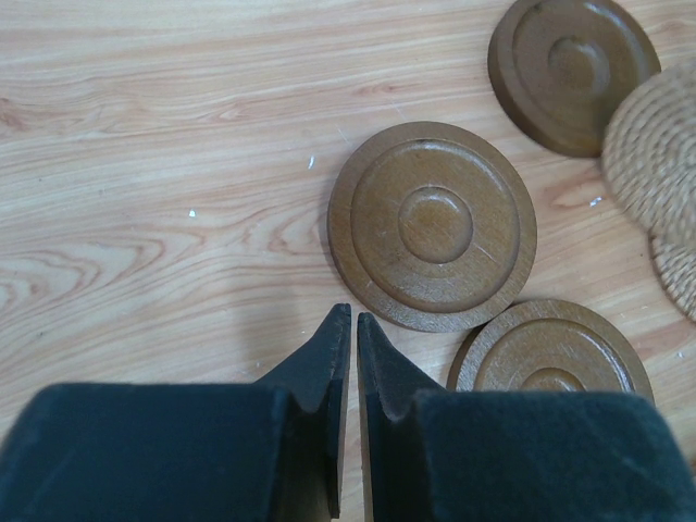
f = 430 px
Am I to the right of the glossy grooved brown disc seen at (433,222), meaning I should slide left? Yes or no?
No.

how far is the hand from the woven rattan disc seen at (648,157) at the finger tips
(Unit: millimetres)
211 millimetres.

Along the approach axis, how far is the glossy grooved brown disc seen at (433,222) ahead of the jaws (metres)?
0.078 metres.

